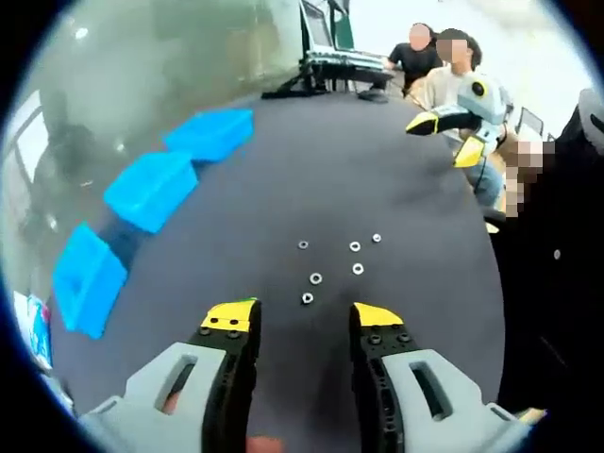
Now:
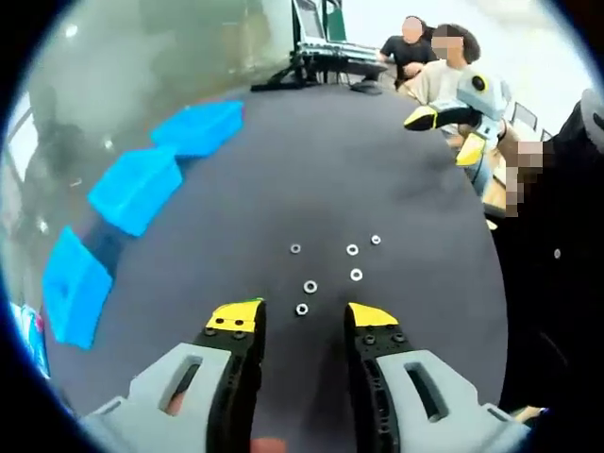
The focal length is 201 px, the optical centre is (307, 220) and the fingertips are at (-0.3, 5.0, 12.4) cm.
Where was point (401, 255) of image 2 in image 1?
[401, 253]
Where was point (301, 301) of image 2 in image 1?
[307, 290]
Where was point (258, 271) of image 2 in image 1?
[267, 265]
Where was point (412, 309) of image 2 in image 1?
[412, 305]
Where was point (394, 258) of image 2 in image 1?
[395, 255]
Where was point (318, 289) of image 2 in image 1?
[323, 280]
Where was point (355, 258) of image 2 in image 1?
[357, 253]
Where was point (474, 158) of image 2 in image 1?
[473, 160]
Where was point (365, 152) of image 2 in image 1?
[370, 157]
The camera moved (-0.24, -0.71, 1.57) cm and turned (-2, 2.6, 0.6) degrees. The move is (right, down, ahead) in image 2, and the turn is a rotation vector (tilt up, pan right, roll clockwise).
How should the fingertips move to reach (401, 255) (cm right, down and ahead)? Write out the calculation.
Same point in image 1: (401, 253)
Lens distortion: small
With the camera's turn undone = (401, 253) rotated by (2, -2.6, -0.6) degrees = (390, 244)
Disparity in x = 390 - 401 = -11 px
Pixels from centre = 390 - 307 = 83 px
Depth = (focal length * move right - pixels from centre * move ahead) / disparity = (201 * (-0.24) - 83 * 1.57) / (-11) = (-48.24 - 130.31) / (-11) = -178.55 / (-11) = 16.2 cm
Right of the camera ≈ 8.3 cm
Down from the camera ≈ 3.1 cm
Offset = (right, down, depth) - fingertips = (8.3, 3.1, 16.2) - (-0.3, 5.0, 12.4) = (8.6, -1.9, 3.8) cm
If I closed now, would that point be between the fingertips? no
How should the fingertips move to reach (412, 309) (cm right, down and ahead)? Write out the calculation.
Same point in image 1: (412, 305)
Lens distortion: too large to triangulate
Depth ≈ 13.0 cm
Right of the camera ≈ 8.2 cm
Down from the camera ≈ 6.9 cm
Offset = (right, down, depth) - fingertips = (8.2, 6.9, 13.0) - (-0.3, 5.0, 12.4) = (8.5, 1.9, 0.6) cm
If I closed now, would that point be between the fingertips? no
